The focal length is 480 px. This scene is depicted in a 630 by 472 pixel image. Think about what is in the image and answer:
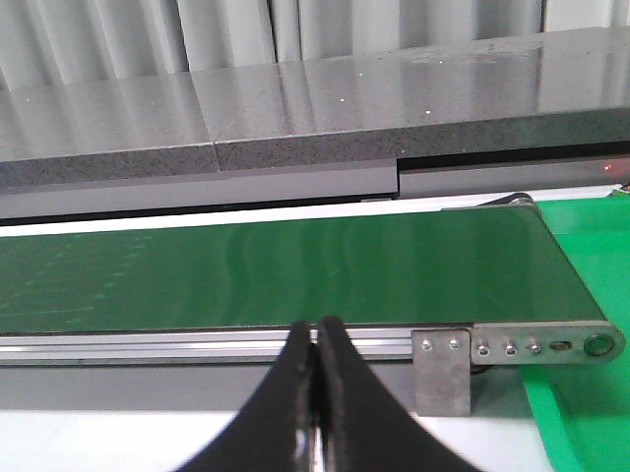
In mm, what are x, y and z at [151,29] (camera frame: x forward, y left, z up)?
(1138, 374, 456)

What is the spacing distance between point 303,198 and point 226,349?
34.5cm

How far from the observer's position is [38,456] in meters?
0.33

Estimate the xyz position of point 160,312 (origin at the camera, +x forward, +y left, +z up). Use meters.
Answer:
(0.334, 0.104, -0.060)

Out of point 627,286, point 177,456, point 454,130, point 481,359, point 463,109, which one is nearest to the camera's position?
point 481,359

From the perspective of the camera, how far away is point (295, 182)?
2.043ft

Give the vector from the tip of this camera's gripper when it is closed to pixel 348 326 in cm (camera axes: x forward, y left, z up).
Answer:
(18.2, -2.0, -3.1)

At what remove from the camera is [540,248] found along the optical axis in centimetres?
34.8

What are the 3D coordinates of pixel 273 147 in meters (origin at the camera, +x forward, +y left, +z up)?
(0.587, 0.047, 0.094)

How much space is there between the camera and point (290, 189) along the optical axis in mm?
629

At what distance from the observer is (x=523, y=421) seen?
30.5cm

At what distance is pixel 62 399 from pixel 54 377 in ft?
0.11

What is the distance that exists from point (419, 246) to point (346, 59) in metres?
0.78

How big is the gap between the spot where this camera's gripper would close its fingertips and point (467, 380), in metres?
0.21

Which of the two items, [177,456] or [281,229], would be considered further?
[281,229]

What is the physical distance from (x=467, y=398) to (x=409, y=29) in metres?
0.96

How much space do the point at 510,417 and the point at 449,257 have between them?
110 millimetres

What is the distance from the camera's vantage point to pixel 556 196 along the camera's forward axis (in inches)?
22.27

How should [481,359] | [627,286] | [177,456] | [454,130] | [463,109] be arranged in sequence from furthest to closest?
[463,109], [454,130], [627,286], [177,456], [481,359]

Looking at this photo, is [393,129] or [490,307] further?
[393,129]

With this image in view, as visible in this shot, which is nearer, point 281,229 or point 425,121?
point 281,229

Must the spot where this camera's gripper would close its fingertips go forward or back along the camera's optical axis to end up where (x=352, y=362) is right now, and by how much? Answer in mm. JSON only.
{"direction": "back", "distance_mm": 26}

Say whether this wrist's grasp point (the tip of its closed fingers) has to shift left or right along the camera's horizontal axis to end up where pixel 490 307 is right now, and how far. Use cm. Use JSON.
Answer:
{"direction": "right", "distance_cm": 10.5}

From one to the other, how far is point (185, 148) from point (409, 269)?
0.36 meters

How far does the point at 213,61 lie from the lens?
117.5cm

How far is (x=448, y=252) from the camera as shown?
35.8 cm

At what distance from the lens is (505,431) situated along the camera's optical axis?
0.986 ft
